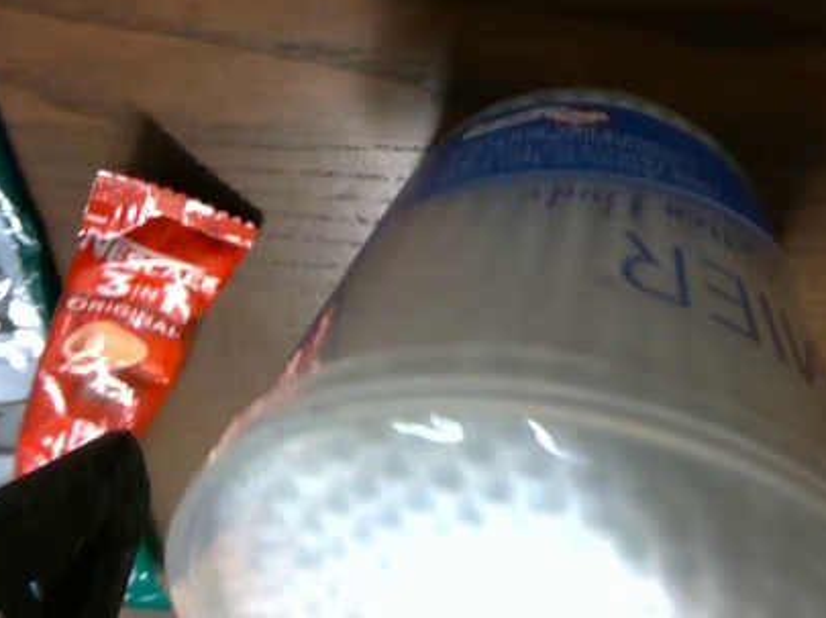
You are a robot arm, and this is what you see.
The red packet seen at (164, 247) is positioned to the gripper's left.
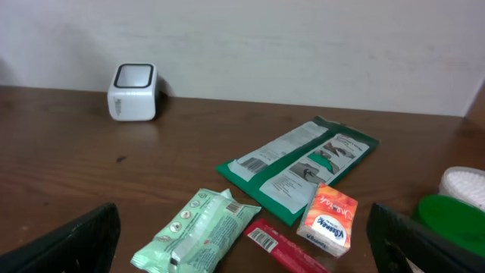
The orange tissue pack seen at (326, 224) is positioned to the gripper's right.
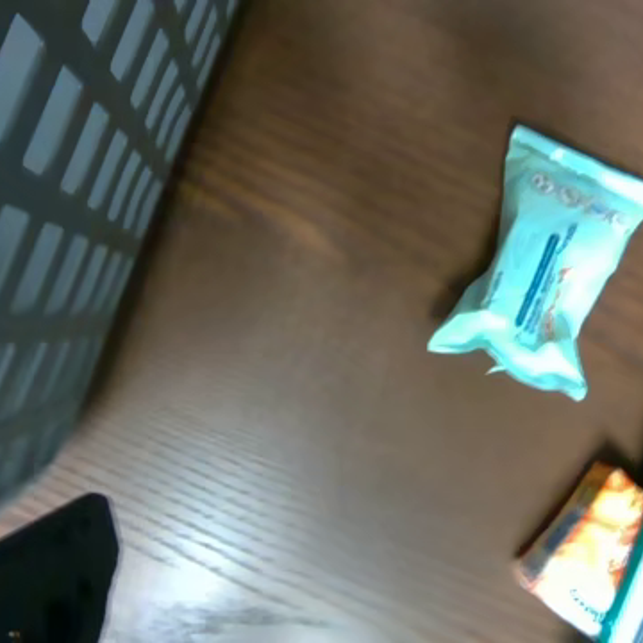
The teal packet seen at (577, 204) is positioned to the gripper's right.
